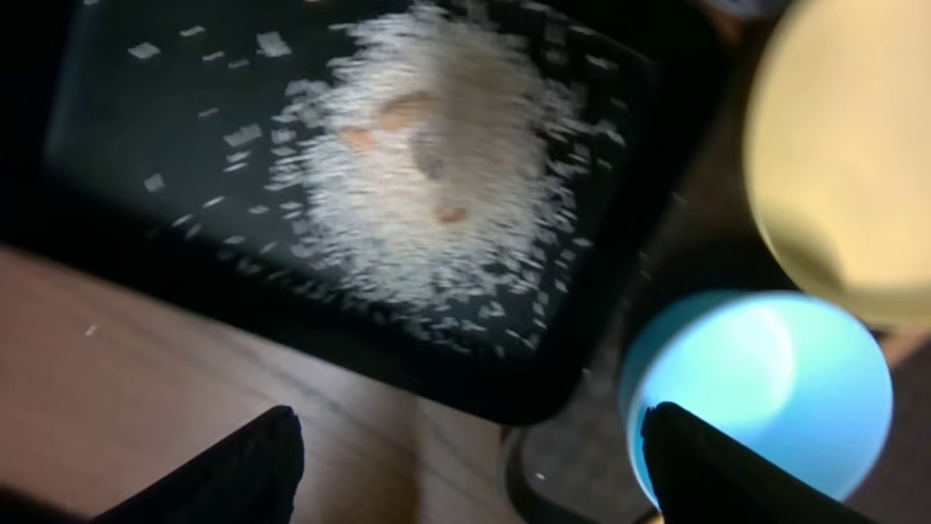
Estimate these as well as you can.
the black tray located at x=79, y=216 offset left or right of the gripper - Left: 18.2 cm.
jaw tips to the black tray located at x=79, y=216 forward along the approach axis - 13.4 cm.
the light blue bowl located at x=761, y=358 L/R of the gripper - Right.
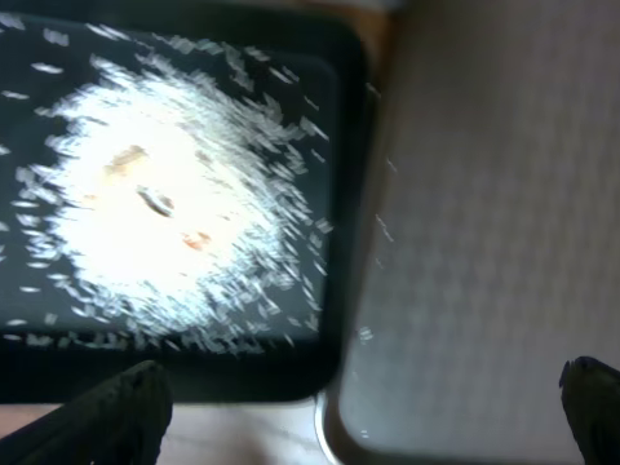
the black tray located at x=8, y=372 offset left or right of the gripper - Left: 17.6 cm.
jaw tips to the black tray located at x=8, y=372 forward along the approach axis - 8.4 cm.
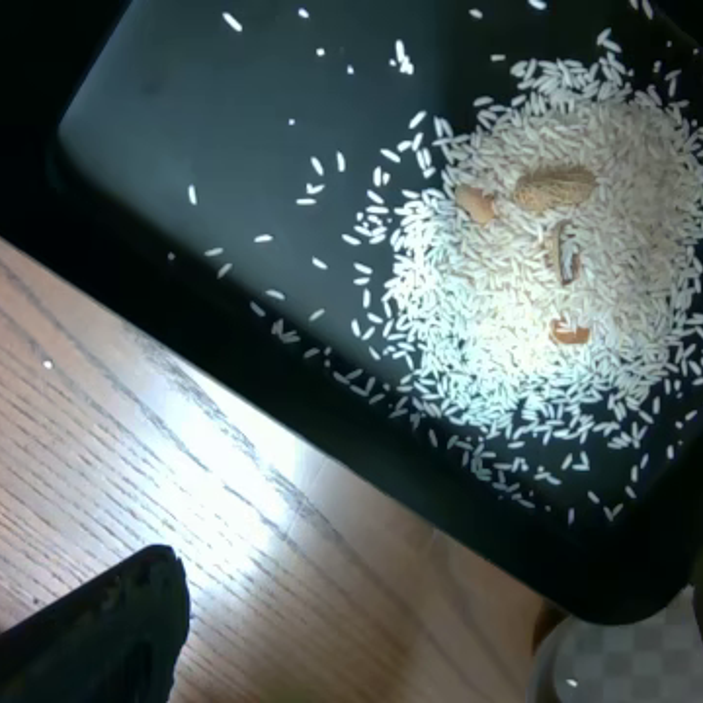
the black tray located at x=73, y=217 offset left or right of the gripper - Left: 12.3 cm.
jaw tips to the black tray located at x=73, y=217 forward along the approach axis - 14.1 cm.
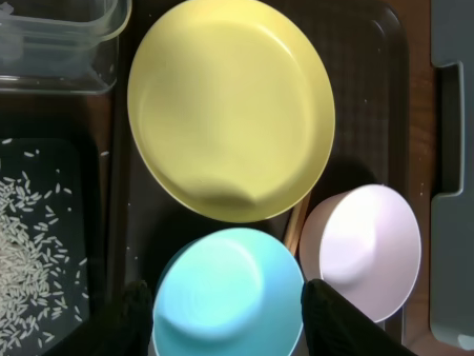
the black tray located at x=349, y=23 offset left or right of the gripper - Right: 12.9 cm.
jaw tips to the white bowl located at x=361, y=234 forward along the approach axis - 21.7 cm.
